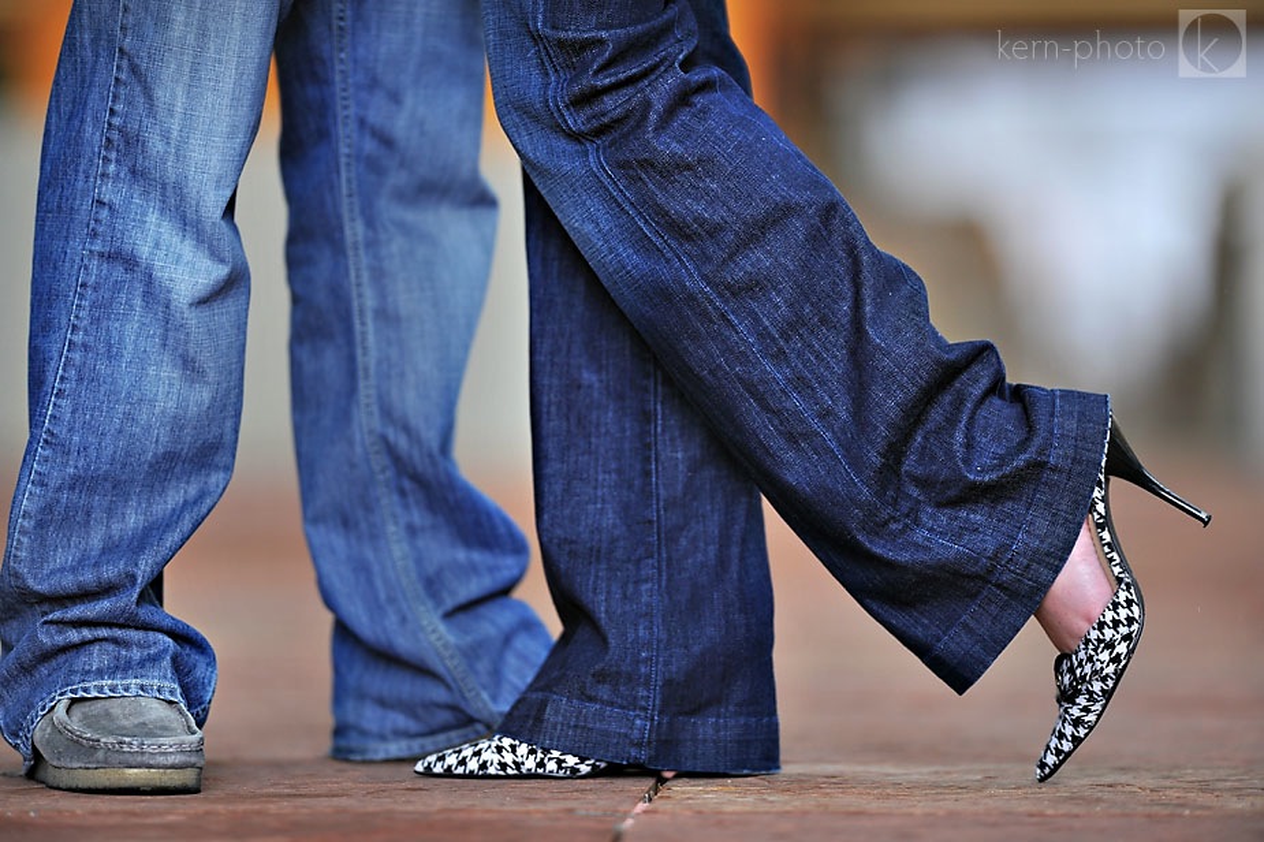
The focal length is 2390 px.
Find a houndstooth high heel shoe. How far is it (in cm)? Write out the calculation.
Position in the image: (1113, 625)
Opposite edges: (1052, 775), (1140, 461)
Size in pixels = sqrt((1140 - 1052)**2 + (775 - 461)**2) = 326 px
Actual size ~ 21.8 cm
Distance = focal length * actual size / size in pixels = 2390 * 21.8 / 326 = 159.8 cm
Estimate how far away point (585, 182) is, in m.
1.644
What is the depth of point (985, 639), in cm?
160.2
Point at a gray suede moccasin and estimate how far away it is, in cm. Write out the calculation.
Position in the image: (118, 747)
Opposite edges: (33, 742), (201, 751)
Size in pixels = sqrt((201 - 33)**2 + (751 - 742)**2) = 168 px
Actual size ~ 11.3 cm
Distance = focal length * actual size / size in pixels = 2390 * 11.3 / 168 = 160.8 cm
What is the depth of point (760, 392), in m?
1.616
